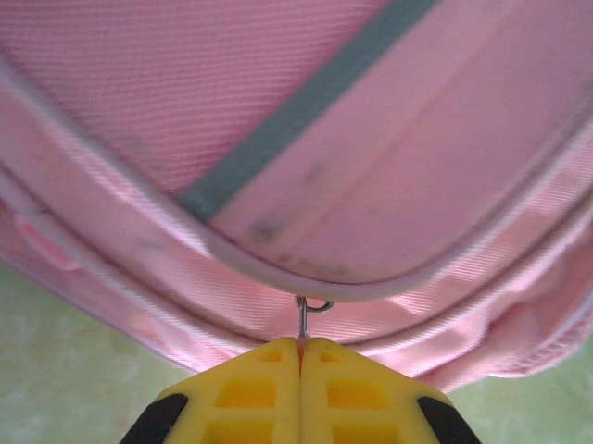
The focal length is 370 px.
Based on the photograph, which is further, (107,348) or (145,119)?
(107,348)

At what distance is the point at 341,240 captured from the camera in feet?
0.310

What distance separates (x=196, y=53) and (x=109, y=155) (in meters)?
0.033

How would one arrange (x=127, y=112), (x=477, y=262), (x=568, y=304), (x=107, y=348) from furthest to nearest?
(x=107, y=348) > (x=568, y=304) > (x=477, y=262) > (x=127, y=112)

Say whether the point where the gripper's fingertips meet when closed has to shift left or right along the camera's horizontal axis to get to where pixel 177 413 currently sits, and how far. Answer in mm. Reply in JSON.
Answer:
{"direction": "left", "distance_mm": 20}

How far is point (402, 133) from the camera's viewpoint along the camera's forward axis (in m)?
0.098

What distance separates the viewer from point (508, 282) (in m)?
0.119

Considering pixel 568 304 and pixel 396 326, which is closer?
pixel 396 326

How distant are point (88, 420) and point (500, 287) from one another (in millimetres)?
207

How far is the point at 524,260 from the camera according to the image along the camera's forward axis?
0.393 feet

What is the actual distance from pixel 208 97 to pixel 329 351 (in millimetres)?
67

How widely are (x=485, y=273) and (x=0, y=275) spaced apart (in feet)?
0.745

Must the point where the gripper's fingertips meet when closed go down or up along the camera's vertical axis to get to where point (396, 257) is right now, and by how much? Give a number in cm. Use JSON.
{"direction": "up", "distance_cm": 2.0}

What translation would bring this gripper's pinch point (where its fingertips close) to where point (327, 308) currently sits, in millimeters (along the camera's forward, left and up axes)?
(14, -8, 4)

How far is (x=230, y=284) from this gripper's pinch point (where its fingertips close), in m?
0.026

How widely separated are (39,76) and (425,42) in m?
0.098

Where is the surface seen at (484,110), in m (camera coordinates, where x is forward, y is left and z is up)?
(0.103, -0.054, 0.032)

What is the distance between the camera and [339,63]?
9.5 cm

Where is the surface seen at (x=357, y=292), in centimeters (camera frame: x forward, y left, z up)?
(9.4, -1.6, -1.8)

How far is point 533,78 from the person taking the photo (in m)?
0.106

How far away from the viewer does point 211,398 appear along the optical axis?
2.50 inches

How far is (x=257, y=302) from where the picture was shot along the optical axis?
10.9cm

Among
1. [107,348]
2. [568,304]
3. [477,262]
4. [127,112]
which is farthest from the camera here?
[107,348]

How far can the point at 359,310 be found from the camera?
0.114 metres

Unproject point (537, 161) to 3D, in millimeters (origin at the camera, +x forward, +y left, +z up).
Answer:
(104, -70, 17)

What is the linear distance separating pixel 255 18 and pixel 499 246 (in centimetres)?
10.0

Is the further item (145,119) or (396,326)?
(396,326)
